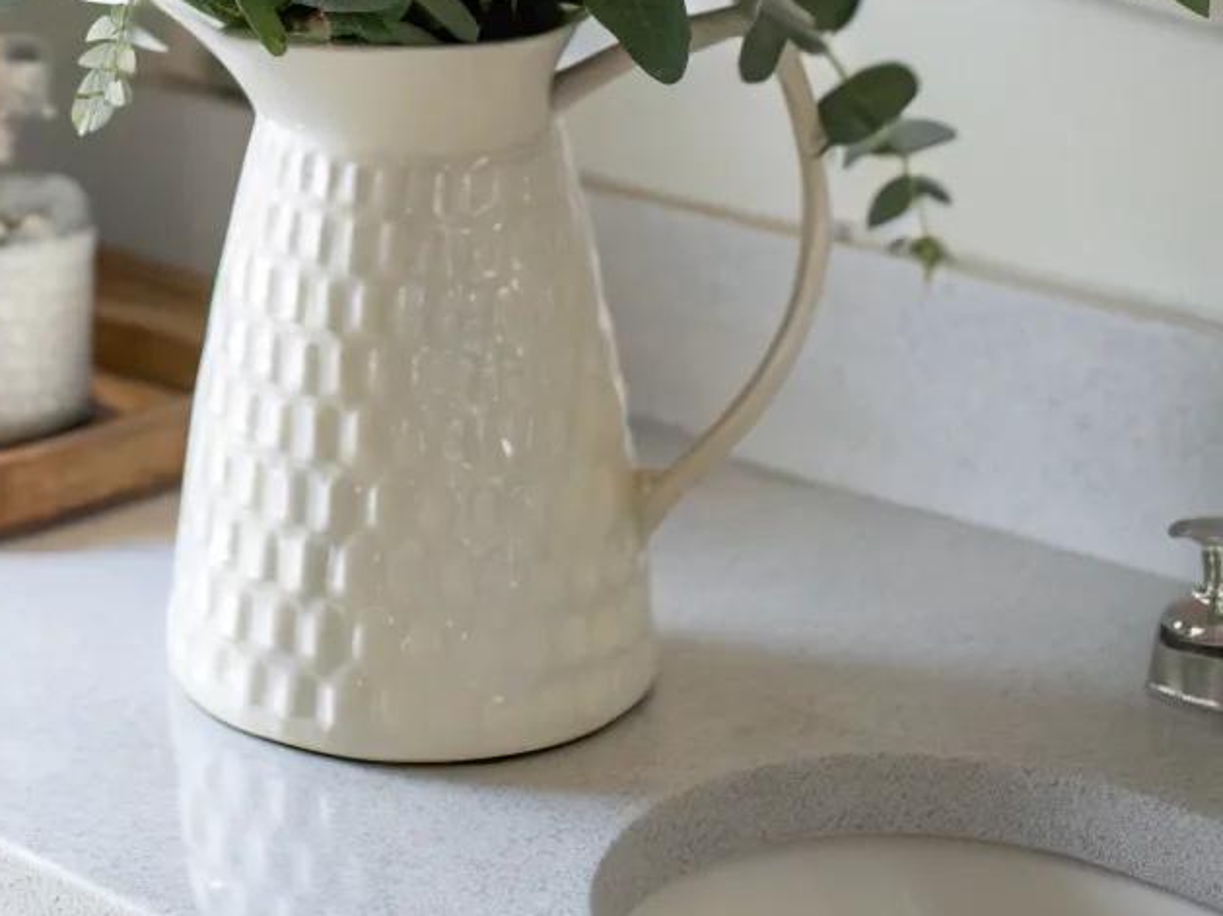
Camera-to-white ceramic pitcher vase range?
1.75 m

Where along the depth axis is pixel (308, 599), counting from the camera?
1.76 m

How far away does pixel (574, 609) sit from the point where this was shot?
1.77 m

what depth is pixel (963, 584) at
1.93 m

